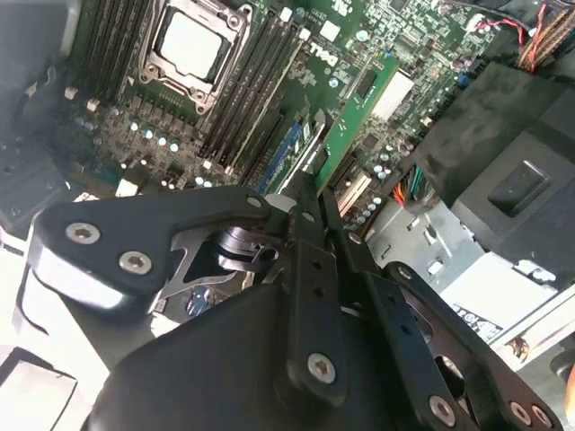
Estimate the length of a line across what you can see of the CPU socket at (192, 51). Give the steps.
True span ≈ 7.5 cm
Opposite edges: (149, 41), (237, 62)
Span in pixels = √((237 - 149)² + (62 - 41)²) = 90 px
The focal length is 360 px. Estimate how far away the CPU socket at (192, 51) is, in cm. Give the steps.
Depth = focal length · true span / span in pixels = 360 · 7.5 / 90 = 30.0 cm
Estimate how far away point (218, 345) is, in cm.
6.9
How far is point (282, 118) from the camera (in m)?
0.327
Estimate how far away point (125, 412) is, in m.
0.052
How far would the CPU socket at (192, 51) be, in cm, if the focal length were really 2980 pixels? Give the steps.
Depth = focal length · true span / span in pixels = 2980 · 7.5 / 90 = 248.3 cm
